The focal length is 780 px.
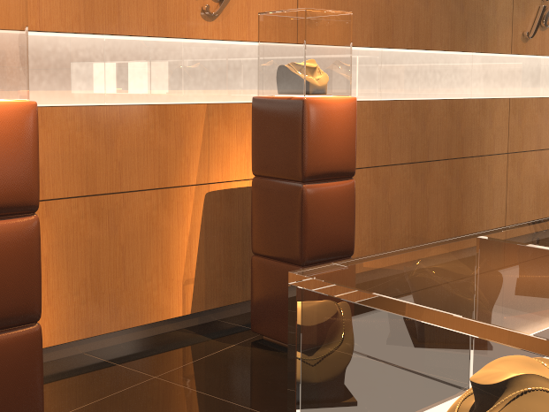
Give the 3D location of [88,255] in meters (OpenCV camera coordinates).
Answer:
(-1.07, 0.29, 4.48)

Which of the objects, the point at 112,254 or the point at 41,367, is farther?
the point at 112,254

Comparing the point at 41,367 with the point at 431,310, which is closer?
the point at 431,310

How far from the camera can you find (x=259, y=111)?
184 inches

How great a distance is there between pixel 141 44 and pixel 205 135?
2.41 feet

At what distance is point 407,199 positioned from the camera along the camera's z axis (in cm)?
649

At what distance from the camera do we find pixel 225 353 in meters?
4.65

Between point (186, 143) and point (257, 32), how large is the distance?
928 millimetres

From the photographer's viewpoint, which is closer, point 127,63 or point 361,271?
point 361,271

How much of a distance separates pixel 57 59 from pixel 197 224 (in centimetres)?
141

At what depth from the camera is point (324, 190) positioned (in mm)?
4588

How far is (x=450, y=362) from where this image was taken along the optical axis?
124 cm

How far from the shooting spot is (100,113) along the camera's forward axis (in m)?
4.42

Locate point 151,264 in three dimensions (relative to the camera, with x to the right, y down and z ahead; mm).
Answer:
(-753, 360, 4799)

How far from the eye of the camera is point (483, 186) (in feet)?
23.7

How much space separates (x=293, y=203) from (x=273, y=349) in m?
0.89

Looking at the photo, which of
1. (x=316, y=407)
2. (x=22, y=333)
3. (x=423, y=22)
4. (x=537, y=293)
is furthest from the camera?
(x=423, y=22)

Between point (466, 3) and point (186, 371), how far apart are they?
4.16m

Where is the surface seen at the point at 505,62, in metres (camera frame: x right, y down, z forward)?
(2.11, -1.32, 7.27)

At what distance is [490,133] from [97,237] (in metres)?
4.11

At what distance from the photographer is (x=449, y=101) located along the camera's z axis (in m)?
6.73

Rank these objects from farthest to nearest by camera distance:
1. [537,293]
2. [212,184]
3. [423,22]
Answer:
[423,22] > [212,184] > [537,293]

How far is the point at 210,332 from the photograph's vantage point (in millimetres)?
5022
